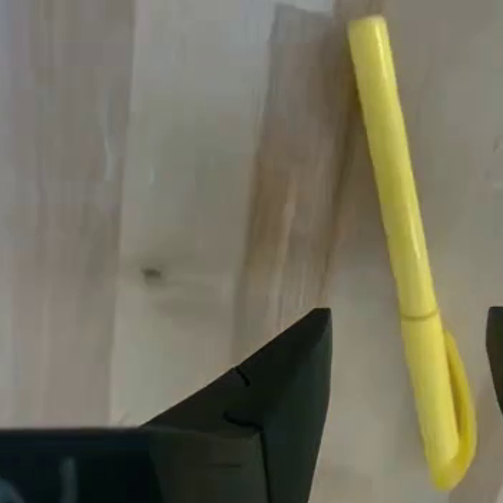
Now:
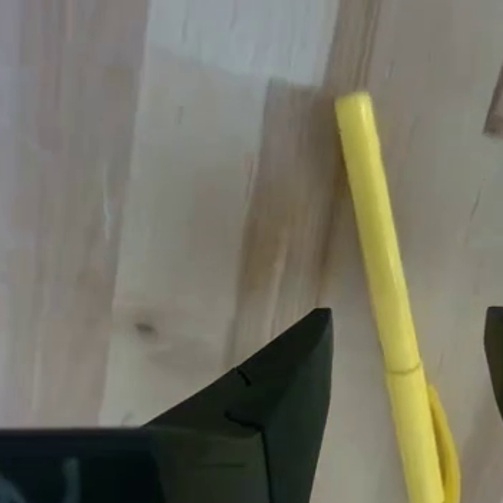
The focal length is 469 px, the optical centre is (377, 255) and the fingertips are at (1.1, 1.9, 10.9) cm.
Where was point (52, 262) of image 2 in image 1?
[53, 208]
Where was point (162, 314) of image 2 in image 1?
[170, 261]
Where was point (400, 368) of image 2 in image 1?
[416, 314]
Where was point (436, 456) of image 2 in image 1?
[451, 406]
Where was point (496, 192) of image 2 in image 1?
out of view
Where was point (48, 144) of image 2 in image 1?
[45, 76]
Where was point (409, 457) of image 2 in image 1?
[423, 408]
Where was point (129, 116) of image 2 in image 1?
[128, 48]
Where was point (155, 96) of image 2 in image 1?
[154, 25]
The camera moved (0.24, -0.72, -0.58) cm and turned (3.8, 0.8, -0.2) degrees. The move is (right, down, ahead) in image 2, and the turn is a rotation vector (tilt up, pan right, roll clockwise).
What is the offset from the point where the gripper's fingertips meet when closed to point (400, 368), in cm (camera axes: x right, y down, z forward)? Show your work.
In image 1: (416, 314)
Lens distortion: small
Without the rotation = (416, 314) rotated by (-3.8, -0.8, 0.2) degrees = (410, 346)
Disparity in y = 346 − 368 = -22 px
Pixels from centre = 346 − 255 = 91 px
Depth = (focal length × move down − pixels from centre × move ahead) / disparity = (469 × (-0.72) − 91 × (-0.58)) / (-22) = (-337.68 − (-52.78)) / (-22) = -284.9 / (-22) = 12.9 cm
Right of the camera = (x − centre x) × depth / focal length = (400 − 377) × 12.9 / 469 = 0.6 cm
Down from the camera = (y − centre y) × depth / focal length = (368 − 255) × 12.9 / 469 = 3.1 cm
Offset = (right, down, depth) − fingertips = (0.6, 3.1, 12.9) − (1.1, 1.9, 10.9) = (-0.5, 1.2, 2.0) cm
Would the fingertips close on that exact spot? no
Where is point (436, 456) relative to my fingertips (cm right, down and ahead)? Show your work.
In image 1: (451, 406)
Lens distortion: small, but the parallax is too slight for a reliable depth
Estimated depth ≈ 14.1 cm
Right of the camera = (x − centre x) × depth / focal length = (436 − 377) × 14.1 / 469 = 1.8 cm
Down from the camera = (y − centre y) × depth / focal length = (456 − 255) × 14.1 / 469 = 6.0 cm
Offset = (right, down, depth) − fingertips = (1.8, 6.0, 14.1) − (1.1, 1.9, 10.9) = (0.7, 4.1, 3.2) cm
Would the fingertips close on that exact spot? no
